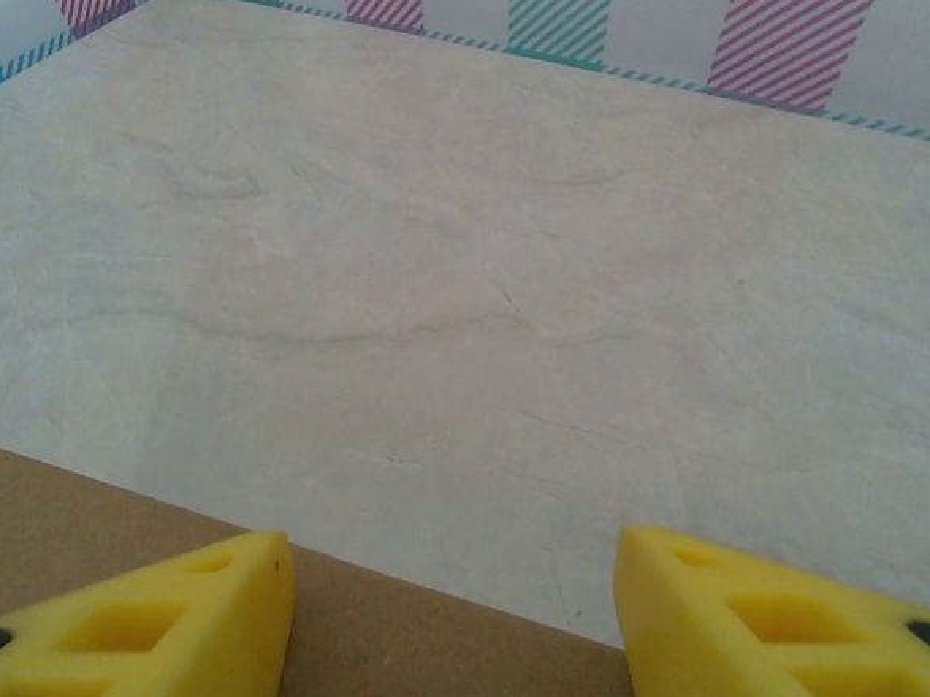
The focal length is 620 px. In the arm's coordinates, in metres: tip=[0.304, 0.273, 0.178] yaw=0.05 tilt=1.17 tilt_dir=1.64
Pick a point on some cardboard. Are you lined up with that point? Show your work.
Cardboard: at (32, 529)
Going straight down, the gripper lands: below the picture
Gap right in the picture ≈ -0.085 m
Gap up in the picture ≈ 0.017 m
Picture right, in the arm's axes = (cos(yaw), sin(yaw)) = (cos(0.05), sin(0.05)) = (0.999, 0.050)
Picture up, in the arm's axes = (-sin(yaw), cos(yaw)) = (-0.050, 0.999)
Move = gap right × picture right + gap up × picture up = -0.085 × (0.999, 0.050) + 0.017 × (-0.050, 0.999) = (-0.086, 0.013) m
New position = tip + move = (0.304, 0.273) + (-0.086, 0.013) = (0.218, 0.286) m
Length of the move = √((-0.086)² + 0.013²) = 0.087 m
Lined up (within 0.02 m)? 0.087 ≥ 0.02, so no
